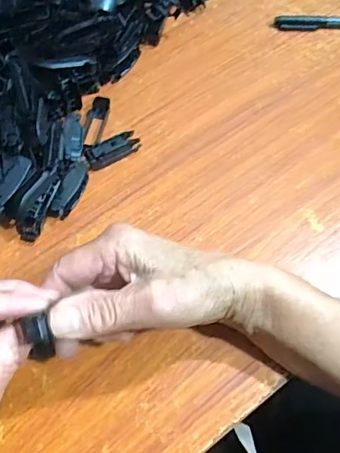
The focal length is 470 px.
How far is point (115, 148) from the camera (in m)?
0.395
